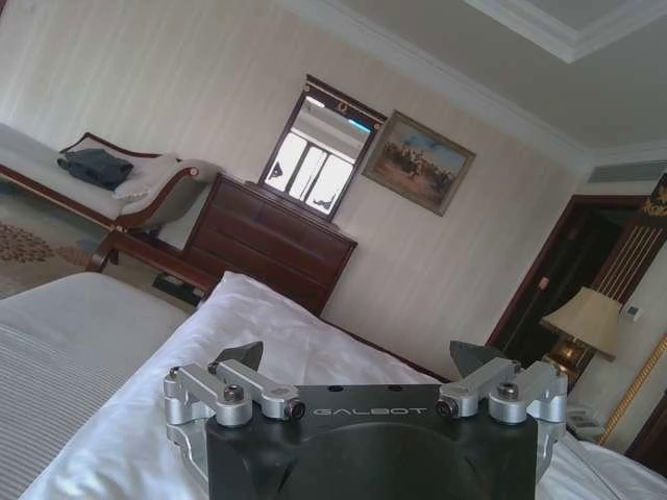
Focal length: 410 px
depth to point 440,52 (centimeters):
321
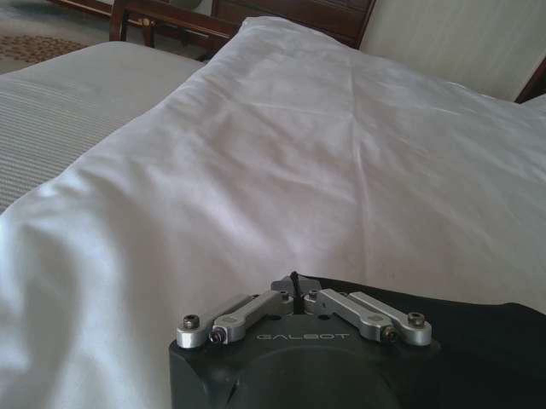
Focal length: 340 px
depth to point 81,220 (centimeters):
25
